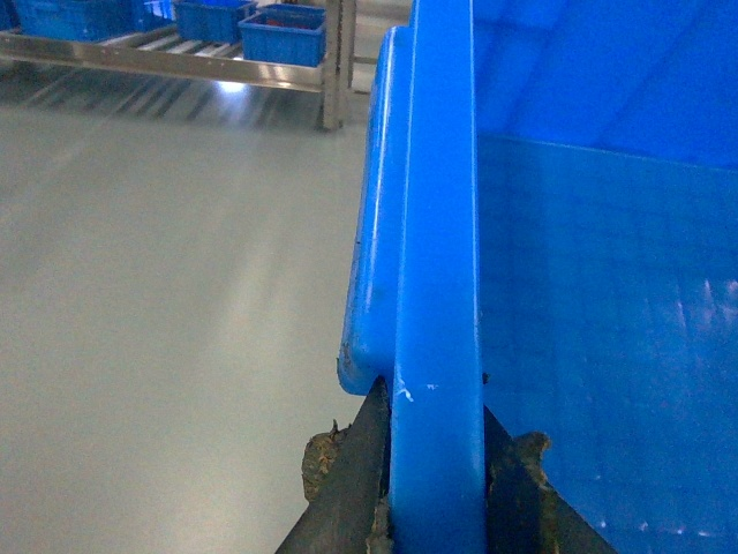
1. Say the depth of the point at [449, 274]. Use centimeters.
Around 8.5 cm.
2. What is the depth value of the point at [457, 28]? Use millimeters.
The point at [457, 28] sits about 116 mm away.
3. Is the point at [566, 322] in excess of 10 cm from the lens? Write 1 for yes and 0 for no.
1
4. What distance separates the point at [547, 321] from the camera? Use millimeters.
That's 257 mm.
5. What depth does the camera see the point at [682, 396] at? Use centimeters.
It's about 25.2 cm away.
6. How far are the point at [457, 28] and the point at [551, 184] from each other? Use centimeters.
Close to 19.8 cm.
